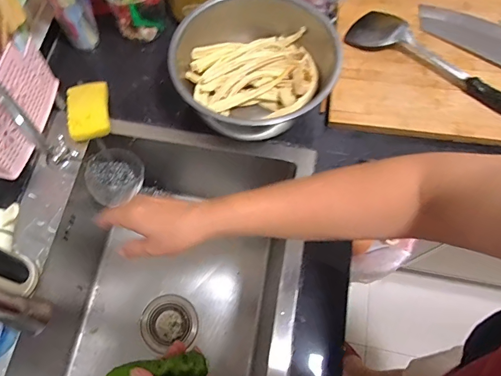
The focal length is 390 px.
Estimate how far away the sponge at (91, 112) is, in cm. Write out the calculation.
Opposite edges: (87, 82), (87, 142)
Actual span ≈ 10.2 cm
Span in the image = 142 - 82 = 60 px
Depth = focal length * actual span / span in the image = 390 * 10.2 / 60 = 66.3 cm
